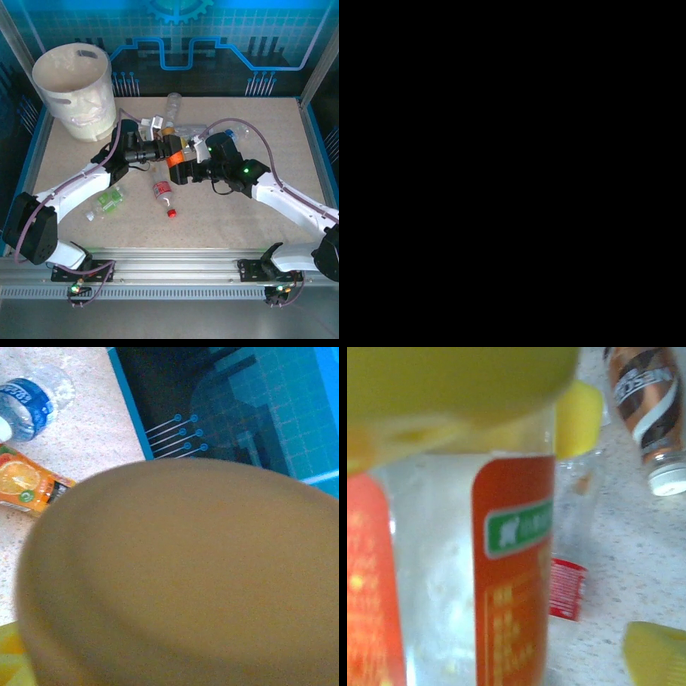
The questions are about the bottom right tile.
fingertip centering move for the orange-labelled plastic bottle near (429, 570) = Left by 0.4 inches and up by 1.9 inches.
